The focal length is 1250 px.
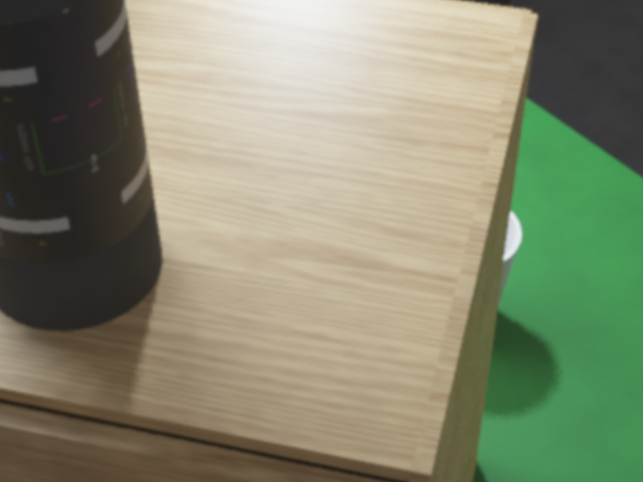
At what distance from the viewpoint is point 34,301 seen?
49.7 cm

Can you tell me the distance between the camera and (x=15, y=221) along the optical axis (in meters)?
0.465

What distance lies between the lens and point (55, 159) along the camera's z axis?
445 mm

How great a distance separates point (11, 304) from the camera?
50.5 centimetres

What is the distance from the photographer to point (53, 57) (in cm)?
41.7

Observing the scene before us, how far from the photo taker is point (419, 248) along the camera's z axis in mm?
540
